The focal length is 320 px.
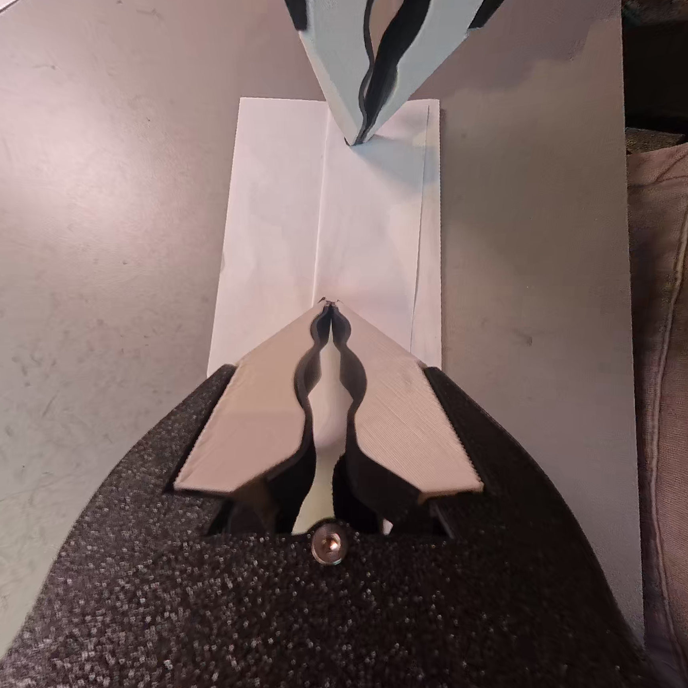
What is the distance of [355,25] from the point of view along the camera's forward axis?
4.08 inches

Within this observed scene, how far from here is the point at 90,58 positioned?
171 millimetres

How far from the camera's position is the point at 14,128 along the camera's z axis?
6.46 inches

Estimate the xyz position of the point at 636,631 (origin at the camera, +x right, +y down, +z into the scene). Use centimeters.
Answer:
(11.7, 11.5, 13.3)

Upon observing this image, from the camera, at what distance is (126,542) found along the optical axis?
2.16 inches

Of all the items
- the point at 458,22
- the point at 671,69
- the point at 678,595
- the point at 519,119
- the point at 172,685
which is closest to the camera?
the point at 172,685

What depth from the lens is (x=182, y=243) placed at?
0.157 m

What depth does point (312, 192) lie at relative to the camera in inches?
6.43

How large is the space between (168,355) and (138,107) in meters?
0.137

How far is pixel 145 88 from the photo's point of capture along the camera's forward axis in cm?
17.0

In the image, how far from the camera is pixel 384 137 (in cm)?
16.9

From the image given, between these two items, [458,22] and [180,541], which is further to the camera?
[458,22]

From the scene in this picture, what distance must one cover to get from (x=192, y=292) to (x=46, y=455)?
9.7cm

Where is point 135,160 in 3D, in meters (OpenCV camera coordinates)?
(-0.109, -0.096, 0.163)

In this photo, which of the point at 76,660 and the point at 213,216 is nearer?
the point at 76,660

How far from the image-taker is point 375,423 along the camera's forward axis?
7.9 cm

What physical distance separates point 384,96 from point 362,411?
13.2 centimetres

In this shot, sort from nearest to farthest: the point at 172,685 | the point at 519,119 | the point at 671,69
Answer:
the point at 172,685 → the point at 519,119 → the point at 671,69

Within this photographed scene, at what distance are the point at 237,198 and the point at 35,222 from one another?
0.102 metres

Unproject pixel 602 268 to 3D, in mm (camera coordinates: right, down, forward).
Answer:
(126, -37, 160)

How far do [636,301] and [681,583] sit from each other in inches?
4.90

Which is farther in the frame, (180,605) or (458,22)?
(458,22)

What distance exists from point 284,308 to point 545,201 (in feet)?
0.468
